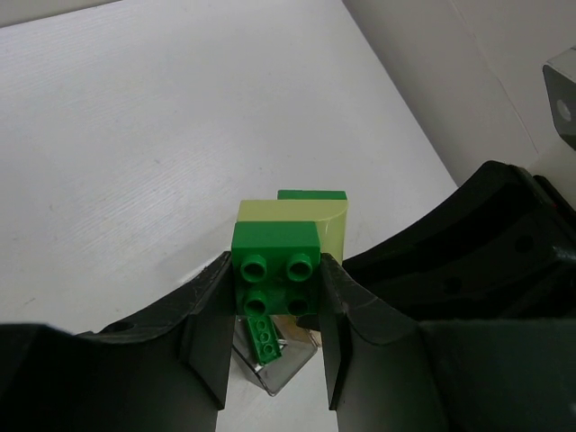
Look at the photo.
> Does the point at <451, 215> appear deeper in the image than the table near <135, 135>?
No
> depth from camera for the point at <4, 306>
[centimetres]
Roughly 34.0 centimetres
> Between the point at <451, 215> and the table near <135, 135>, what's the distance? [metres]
Roughly 0.395 metres
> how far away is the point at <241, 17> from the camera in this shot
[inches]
Roughly 22.0 inches
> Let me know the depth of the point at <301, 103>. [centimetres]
Roughly 58.4 centimetres
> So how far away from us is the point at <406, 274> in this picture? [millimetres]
Roughly 186 millimetres
